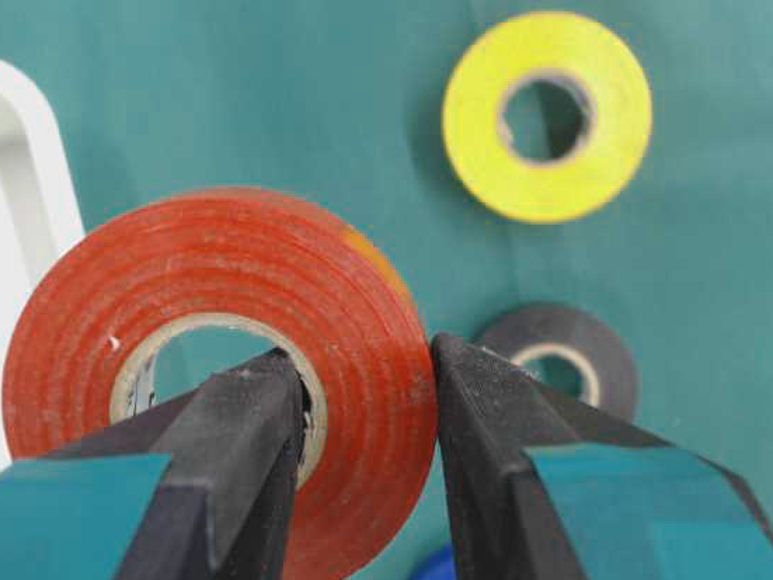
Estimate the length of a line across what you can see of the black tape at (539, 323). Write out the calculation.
Real span ≈ 5.7 cm
Opposite edges: (506, 315), (639, 385)
Span in pixels = √((639 - 506)² + (385 - 315)²) = 150 px
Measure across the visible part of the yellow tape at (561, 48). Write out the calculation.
Real span ≈ 7.5 cm
Opposite edges: (454, 70), (638, 163)
Span in pixels = √((638 - 454)² + (163 - 70)²) = 206 px
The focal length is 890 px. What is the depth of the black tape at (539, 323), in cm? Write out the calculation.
Distance from the camera = focal length · real span / span in pixels = 890 · 5.7 / 150 = 33.8 cm
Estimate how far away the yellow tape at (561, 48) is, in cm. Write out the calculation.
Distance from the camera = focal length · real span / span in pixels = 890 · 7.5 / 206 = 32.4 cm
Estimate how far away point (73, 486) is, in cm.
8.5
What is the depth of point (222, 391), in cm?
12.7
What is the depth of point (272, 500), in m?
0.13
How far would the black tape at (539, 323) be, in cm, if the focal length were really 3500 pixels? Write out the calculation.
Distance from the camera = focal length · real span / span in pixels = 3500 · 5.7 / 150 = 133.0 cm
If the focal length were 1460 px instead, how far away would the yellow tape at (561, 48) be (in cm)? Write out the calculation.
Distance from the camera = focal length · real span / span in pixels = 1460 · 7.5 / 206 = 53.2 cm
